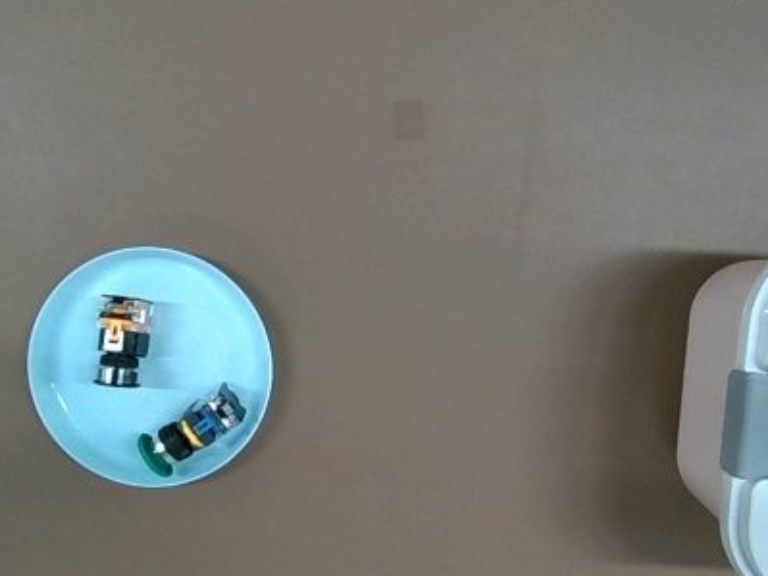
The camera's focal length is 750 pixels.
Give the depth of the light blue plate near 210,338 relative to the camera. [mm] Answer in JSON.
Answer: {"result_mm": 580}
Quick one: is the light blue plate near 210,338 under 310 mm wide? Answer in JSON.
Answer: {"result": true}
